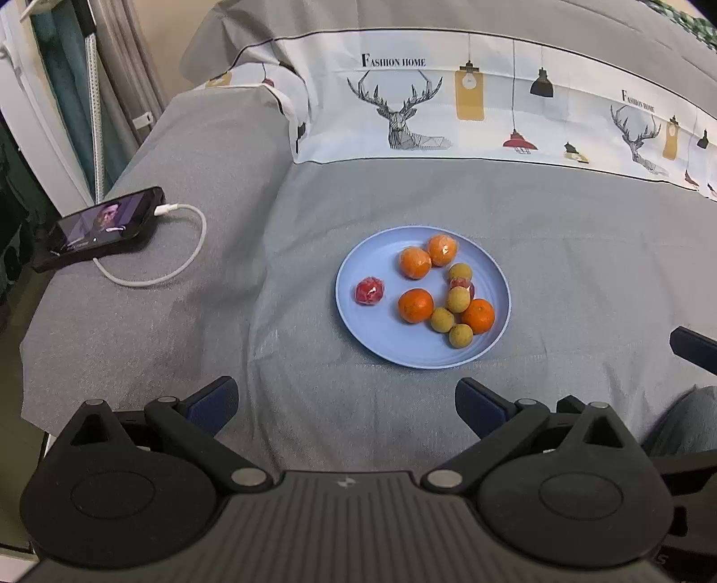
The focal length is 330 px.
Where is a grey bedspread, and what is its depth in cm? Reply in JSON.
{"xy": [606, 262], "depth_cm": 39.0}
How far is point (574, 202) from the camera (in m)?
0.471
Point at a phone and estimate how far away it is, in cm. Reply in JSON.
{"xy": [118, 225], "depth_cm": 24.0}
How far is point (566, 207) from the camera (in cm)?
46.3
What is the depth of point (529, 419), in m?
0.082
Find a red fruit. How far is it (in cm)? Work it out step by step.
Location: (369, 290)
Edge pixels: (355, 290), (384, 290)
Apparent size = 384 - 355 = 29 px
Actual size ~ 3.2 cm
Distance from the camera = focal length * actual size / apparent size = 330 * 3.2 / 29 = 36.4 cm
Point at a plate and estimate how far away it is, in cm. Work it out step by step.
Location: (377, 326)
Edge pixels: (336, 278), (509, 316)
Apparent size = sqrt((509 - 336)**2 + (316 - 278)**2) = 177 px
Actual size ~ 19.9 cm
Distance from the camera = focal length * actual size / apparent size = 330 * 19.9 / 177 = 37.1 cm
